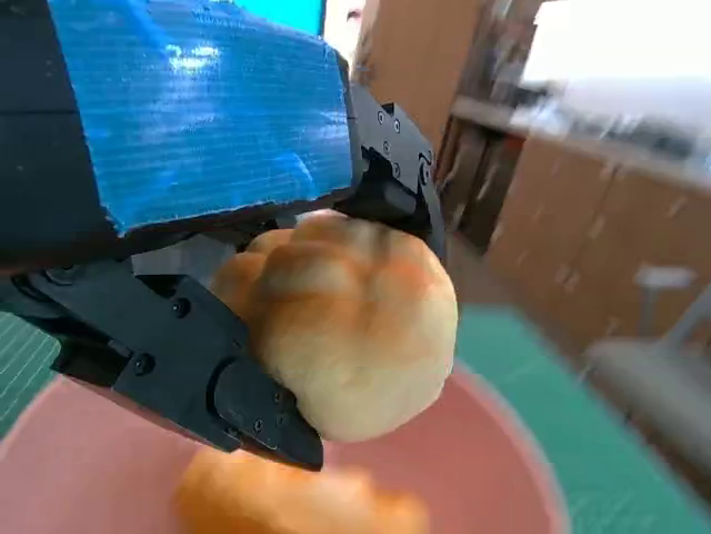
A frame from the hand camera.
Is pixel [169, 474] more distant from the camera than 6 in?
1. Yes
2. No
1

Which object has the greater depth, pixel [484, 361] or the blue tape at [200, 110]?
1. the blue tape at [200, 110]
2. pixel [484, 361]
2

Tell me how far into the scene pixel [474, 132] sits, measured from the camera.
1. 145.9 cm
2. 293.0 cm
2

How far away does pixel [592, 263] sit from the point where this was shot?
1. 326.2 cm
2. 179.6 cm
2

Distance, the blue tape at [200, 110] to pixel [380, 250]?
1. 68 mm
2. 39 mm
1

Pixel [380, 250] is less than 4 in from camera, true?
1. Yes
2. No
2

